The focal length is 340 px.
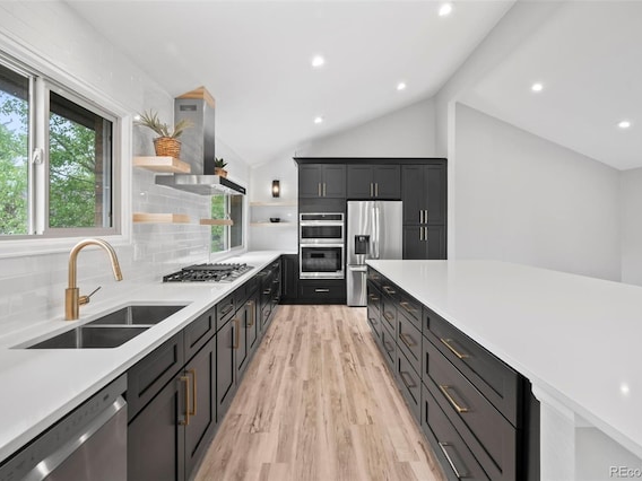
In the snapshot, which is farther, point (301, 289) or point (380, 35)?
point (301, 289)

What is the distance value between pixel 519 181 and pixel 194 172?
209 inches

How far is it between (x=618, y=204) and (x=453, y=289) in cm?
588

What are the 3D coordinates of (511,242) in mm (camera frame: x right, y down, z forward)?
(3207, 29, 5805)

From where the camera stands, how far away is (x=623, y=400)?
717mm

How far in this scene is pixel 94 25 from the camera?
1.85m

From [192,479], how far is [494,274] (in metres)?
2.33

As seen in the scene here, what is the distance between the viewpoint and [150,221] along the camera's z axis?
2299 mm

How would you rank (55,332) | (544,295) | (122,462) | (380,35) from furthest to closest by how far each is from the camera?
(380,35)
(544,295)
(55,332)
(122,462)

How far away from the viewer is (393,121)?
630 cm

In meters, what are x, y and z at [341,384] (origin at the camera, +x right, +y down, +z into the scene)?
(0.17, 1.14, 2.74)

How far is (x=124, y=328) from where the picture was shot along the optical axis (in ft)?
4.86

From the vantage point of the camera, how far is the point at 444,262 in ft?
11.7

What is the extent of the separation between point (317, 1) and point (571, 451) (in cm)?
275

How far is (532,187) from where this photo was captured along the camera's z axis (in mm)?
5829

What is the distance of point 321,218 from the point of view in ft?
18.3

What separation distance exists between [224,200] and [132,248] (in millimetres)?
2730

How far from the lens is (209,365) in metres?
1.84

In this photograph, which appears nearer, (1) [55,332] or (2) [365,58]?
(1) [55,332]

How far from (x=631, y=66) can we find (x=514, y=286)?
10.9 ft

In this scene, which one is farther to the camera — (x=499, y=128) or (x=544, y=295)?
(x=499, y=128)

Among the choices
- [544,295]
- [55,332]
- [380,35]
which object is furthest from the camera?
[380,35]

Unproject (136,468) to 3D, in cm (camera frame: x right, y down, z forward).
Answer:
(-58, 72, 108)
